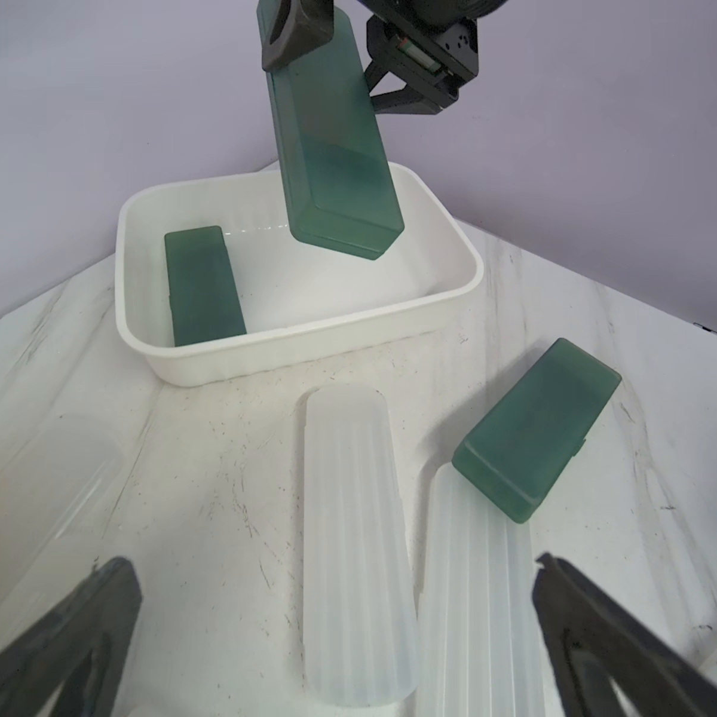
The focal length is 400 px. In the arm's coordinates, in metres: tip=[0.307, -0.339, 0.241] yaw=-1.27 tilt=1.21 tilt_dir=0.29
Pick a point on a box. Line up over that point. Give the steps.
Box: pixel (295, 357)
Spot straight below the gripper: (332, 683)
Gap right in the picture ≈ -0.041 m
Gap up in the picture ≈ 0.238 m
Picture right, in the arm's axes = (cos(yaw), sin(yaw)) = (cos(-1.27), sin(-1.27)) = (0.296, -0.955)
Picture up, in the arm's axes = (-sin(yaw), cos(yaw)) = (0.955, 0.296)
Move = gap right · picture right + gap up · picture up = -0.041 · (0.296, -0.955) + 0.238 · (0.955, 0.296) = (0.215, 0.110) m
Target = tip + move = (0.307, -0.339) + (0.215, 0.110) = (0.522, -0.229) m
Length of the move = √(0.215² + 0.110²) = 0.242 m
Already lined up (within 0.02 m)? 0.242 ≥ 0.02, so no
